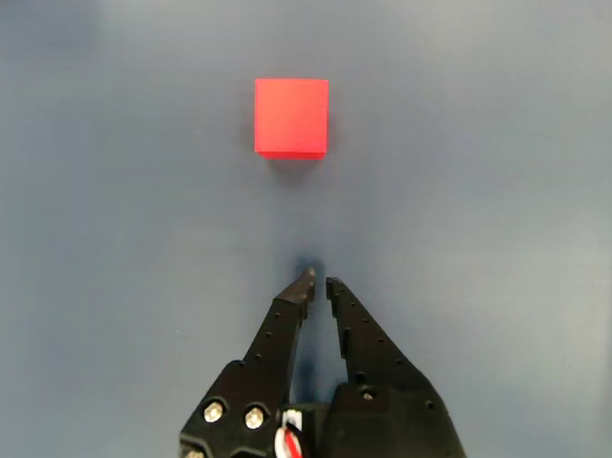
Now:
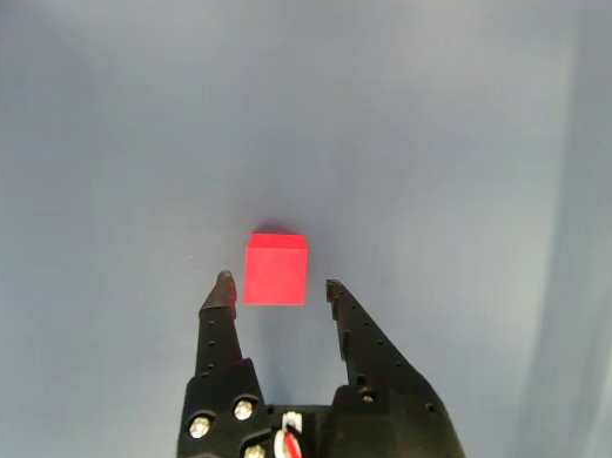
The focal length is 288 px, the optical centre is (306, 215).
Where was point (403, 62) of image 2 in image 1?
out of view
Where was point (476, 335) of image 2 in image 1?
[548, 235]
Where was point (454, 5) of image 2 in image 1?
out of view
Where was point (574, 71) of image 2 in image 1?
out of view
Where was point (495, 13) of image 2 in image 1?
out of view
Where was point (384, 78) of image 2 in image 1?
out of view
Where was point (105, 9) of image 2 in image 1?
out of view
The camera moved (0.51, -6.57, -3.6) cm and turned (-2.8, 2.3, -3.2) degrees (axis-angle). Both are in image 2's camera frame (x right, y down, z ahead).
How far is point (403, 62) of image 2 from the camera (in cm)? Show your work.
In image 1: out of view, so can't triangulate
Depth by eye ≈ 15.8 cm
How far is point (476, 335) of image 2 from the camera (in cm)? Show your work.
In image 1: (548, 235)
Lens distortion: small
Without the rotation = (548, 235) rotated by (2.8, -2.3, 3.2) degrees = (527, 233)
Disparity in y = 233 - 335 = -102 px
Pixels from centre = 233 - 215 = 18 px
Depth = (focal length * move down - pixels from centre * move ahead) / disparity = (288 * (-6.57) - 18 * (-3.6)) / (-102) = (-1892.16 - (-64.8)) / (-102) = -1827.36 / (-102) = 17.9 cm
